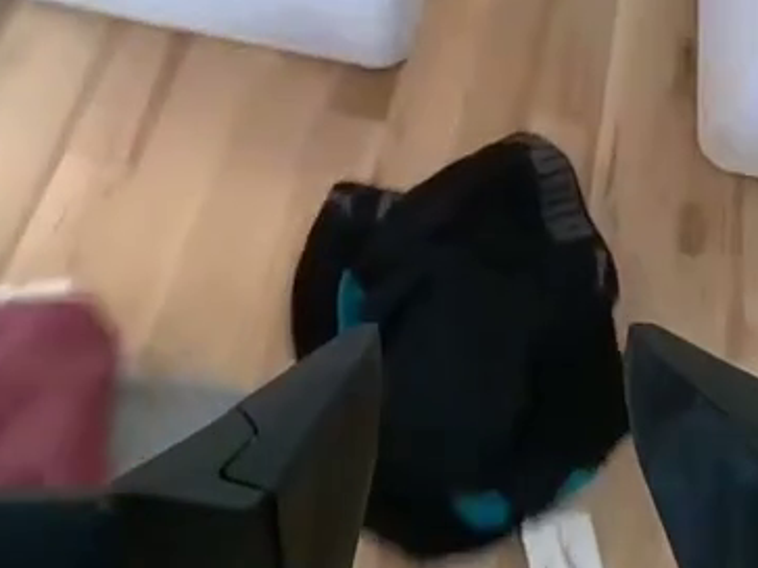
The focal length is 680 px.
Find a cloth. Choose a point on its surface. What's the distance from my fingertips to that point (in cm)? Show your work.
Where the fingertips would meet: at (511, 357), depth ≈ 11.0 cm
Cloth: at (466, 264), depth ≈ 33.3 cm
Ahead = object depth − fingertip depth = 33.3 − 11.0 = 22.3 cm
Right of the fingertips ≈ -0.1 cm
Down from the fingertips ≈ -0.7 cm
Distance = √(ahead² + right² + down²) = √(22.3² + (-0.1)² + (-0.7)²) = 22.3 cm
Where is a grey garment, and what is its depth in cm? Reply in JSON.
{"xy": [163, 408], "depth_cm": 31.6}
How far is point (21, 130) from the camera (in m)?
0.395
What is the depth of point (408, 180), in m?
0.405
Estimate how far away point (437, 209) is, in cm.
34.4
